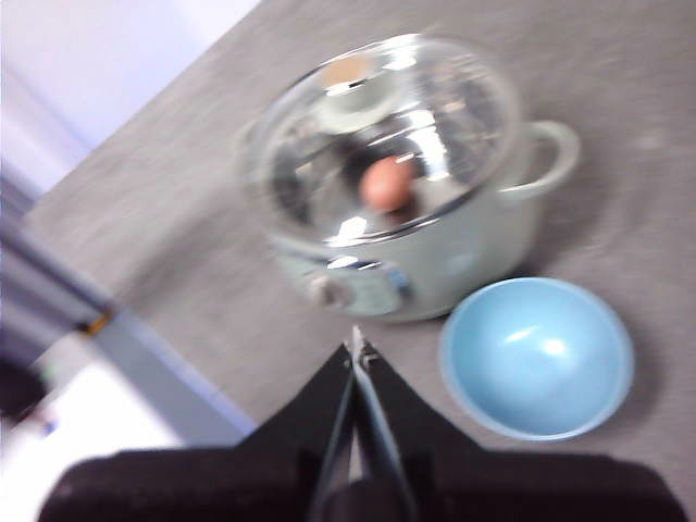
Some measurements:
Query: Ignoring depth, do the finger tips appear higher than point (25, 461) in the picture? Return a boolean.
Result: True
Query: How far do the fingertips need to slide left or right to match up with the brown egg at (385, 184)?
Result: 1.0 inches right
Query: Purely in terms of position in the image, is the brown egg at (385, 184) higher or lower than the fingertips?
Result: Higher
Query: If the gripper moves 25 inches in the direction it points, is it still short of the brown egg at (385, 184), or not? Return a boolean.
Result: False
